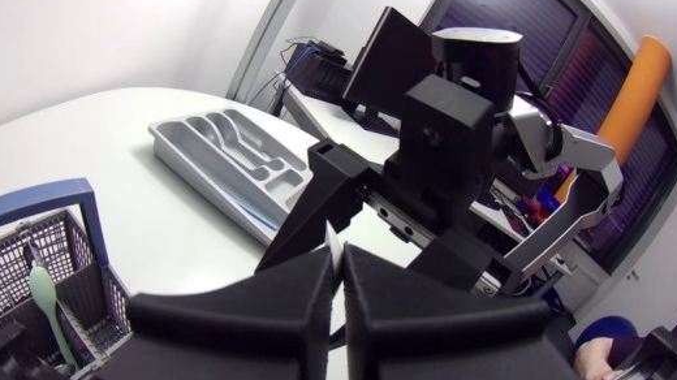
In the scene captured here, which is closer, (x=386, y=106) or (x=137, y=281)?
(x=137, y=281)

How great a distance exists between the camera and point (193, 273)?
36.6cm

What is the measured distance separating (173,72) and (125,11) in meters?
0.359

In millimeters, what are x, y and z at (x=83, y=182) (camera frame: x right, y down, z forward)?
(-171, -2, 144)

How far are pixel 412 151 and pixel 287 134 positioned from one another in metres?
0.765

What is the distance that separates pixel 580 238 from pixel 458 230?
3303 millimetres

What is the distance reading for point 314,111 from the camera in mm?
1213

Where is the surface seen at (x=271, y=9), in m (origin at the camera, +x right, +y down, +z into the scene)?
(-0.205, -0.546, 0.762)

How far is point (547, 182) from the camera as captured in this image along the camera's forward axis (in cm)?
188.2

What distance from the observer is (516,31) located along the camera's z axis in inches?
70.29

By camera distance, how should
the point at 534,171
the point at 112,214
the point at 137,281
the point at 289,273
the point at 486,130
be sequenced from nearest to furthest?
the point at 289,273, the point at 486,130, the point at 534,171, the point at 137,281, the point at 112,214

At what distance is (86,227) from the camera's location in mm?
158

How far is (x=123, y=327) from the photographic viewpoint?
223 millimetres

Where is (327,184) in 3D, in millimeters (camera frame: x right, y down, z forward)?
(-6, -3, 168)

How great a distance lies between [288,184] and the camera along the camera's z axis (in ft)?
2.124

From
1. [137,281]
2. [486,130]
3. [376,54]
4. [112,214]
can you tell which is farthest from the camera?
[376,54]

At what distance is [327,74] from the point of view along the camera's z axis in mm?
1310

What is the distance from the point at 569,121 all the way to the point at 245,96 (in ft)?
8.529

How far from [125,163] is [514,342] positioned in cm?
58.4

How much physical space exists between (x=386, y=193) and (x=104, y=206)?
42.4 cm

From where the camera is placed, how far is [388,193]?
0.174m

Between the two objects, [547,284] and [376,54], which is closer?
[376,54]

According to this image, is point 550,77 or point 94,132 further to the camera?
point 550,77
